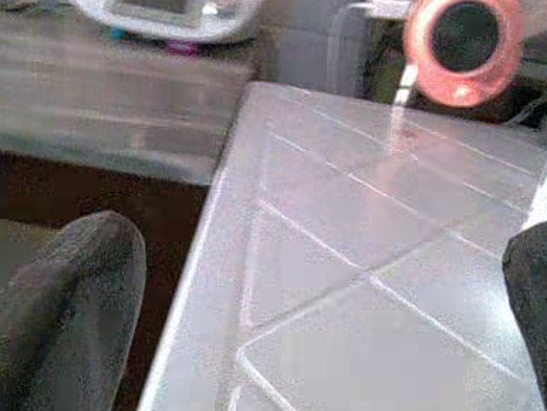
(1) For this image, is the camera closer to the spot at (74, 26) or not, when compared with the spot at (402, 251)? Format: JSON
Solution: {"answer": false}
(2) How far does the camera sit from the spot at (266, 91) in meters? Format: JSON
Solution: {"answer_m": 0.655}
(3) How far back from the lens is the spot at (360, 263) in meters? Format: JSON
Solution: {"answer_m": 0.317}
